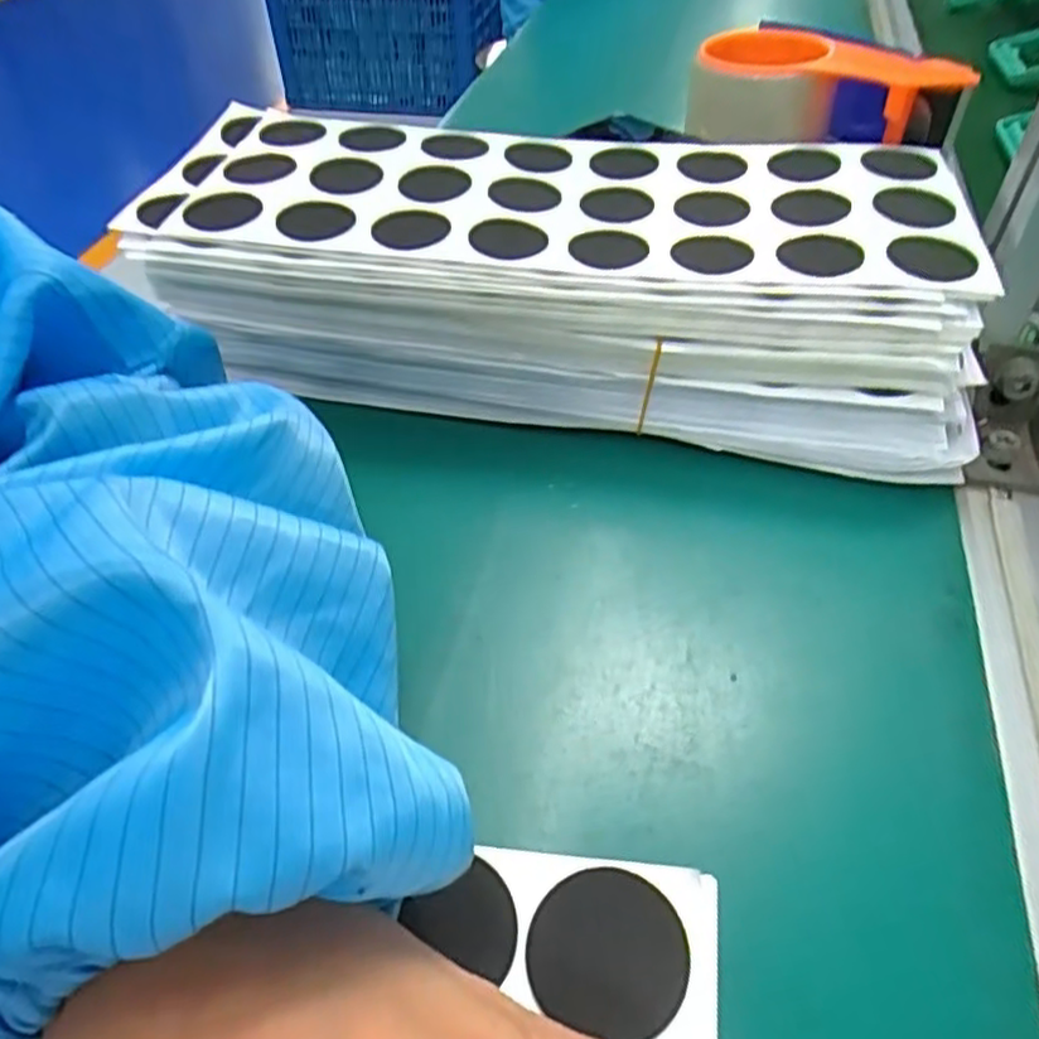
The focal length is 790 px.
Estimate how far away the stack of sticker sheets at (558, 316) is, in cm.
33.4
